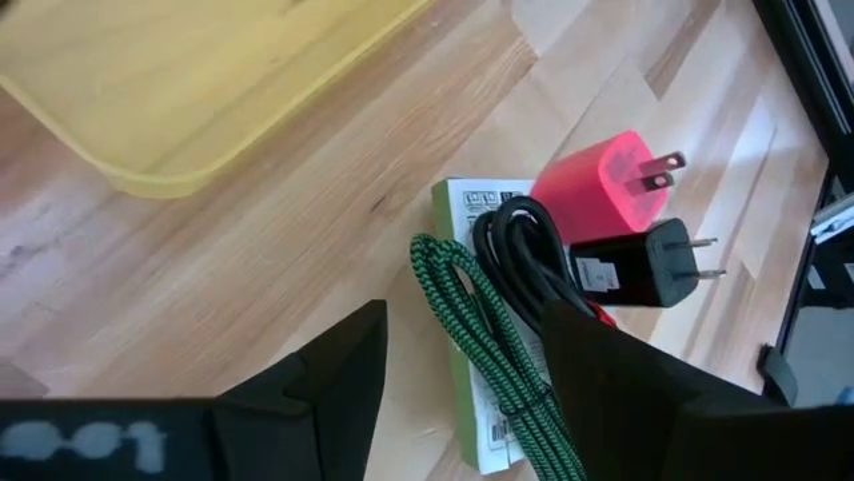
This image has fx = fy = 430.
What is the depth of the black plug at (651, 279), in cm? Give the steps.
Actual span ≈ 3.0 cm
Edges: (639, 234), (658, 306)
Span in pixels = sqrt((658 - 639)^2 + (306 - 234)^2) = 74 px
Depth = focal length * actual span / span in pixels = 430 * 3.0 / 74 = 17.4 cm
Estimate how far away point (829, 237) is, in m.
0.43
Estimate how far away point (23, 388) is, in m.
0.12
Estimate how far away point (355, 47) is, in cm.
19.0
